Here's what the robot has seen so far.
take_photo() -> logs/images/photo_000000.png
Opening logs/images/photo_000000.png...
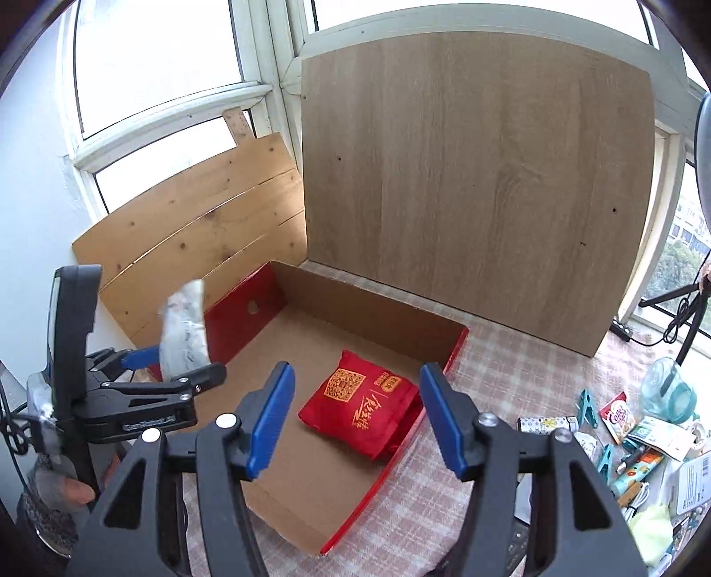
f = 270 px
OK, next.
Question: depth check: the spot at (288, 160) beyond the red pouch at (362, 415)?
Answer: Yes.

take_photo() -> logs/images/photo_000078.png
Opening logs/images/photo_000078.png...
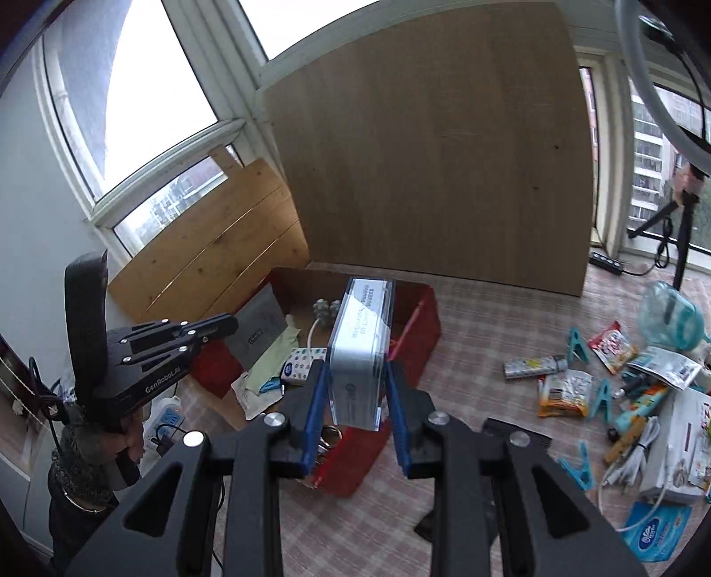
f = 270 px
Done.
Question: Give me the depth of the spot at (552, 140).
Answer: Roughly 219mm.

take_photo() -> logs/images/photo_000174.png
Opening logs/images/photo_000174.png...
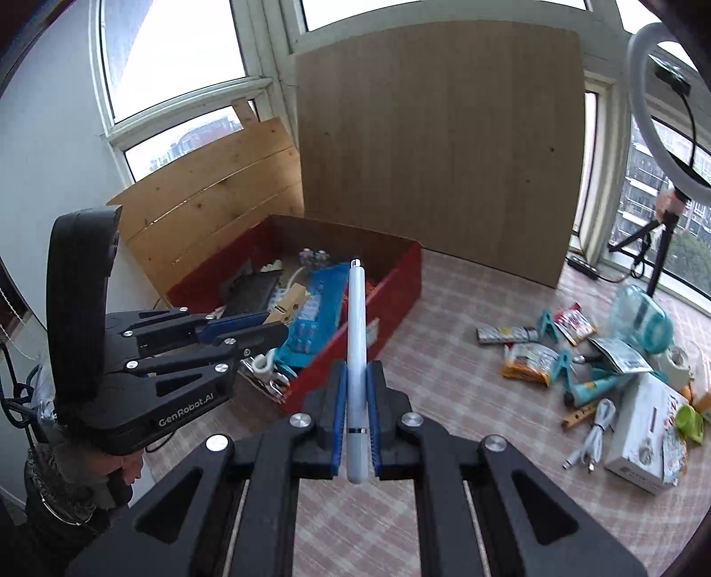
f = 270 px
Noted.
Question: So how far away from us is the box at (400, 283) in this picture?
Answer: Roughly 312mm.

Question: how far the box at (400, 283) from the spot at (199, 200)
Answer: Roughly 420mm.

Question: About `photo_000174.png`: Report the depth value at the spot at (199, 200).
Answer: Roughly 448mm.

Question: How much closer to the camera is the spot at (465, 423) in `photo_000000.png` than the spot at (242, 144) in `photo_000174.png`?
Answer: 417mm.

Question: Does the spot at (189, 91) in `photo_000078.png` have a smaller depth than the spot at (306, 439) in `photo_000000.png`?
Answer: No.

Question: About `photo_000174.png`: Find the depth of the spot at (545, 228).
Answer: Roughly 315mm.

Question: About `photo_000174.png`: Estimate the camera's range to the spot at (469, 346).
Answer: Roughly 304mm.

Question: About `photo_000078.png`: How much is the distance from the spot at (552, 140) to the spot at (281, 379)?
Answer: Roughly 470mm.

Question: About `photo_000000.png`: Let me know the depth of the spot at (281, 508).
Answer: Roughly 213mm.

